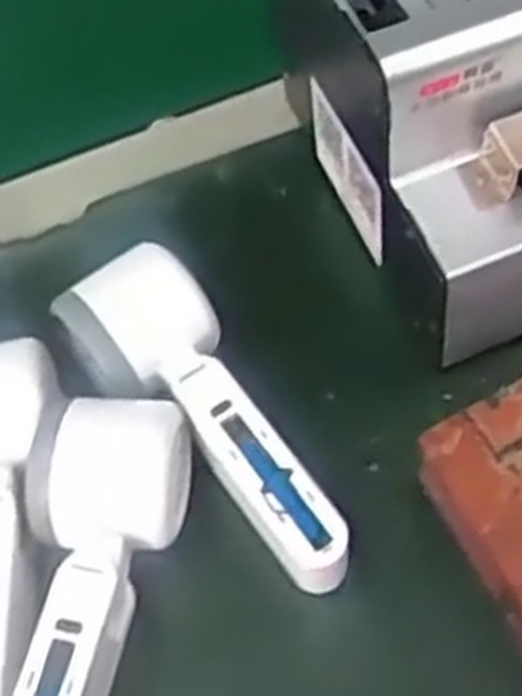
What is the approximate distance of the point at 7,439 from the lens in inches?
18.59

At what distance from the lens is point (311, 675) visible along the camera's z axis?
1.504ft

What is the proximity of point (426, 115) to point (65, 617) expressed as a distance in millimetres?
231

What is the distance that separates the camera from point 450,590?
18.36 inches

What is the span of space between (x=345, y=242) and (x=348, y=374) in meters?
0.068

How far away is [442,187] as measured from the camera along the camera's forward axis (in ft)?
1.520

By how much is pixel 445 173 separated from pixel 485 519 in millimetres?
141

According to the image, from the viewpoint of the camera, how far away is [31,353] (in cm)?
49.3

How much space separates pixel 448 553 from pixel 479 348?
0.301 feet

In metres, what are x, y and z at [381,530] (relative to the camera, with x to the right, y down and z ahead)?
(0.050, 0.074, 0.477)

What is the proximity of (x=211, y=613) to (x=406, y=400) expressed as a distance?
121mm

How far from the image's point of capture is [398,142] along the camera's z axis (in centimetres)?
44.7

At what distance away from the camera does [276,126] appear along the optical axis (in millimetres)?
601

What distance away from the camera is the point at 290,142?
578 mm

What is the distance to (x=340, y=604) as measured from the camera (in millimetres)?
467

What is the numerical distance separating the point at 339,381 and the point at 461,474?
89 millimetres

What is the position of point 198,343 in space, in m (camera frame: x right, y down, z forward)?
(-0.026, -0.002, 0.491)

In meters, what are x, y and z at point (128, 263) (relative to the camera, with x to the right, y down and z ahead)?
(-0.057, -0.037, 0.499)
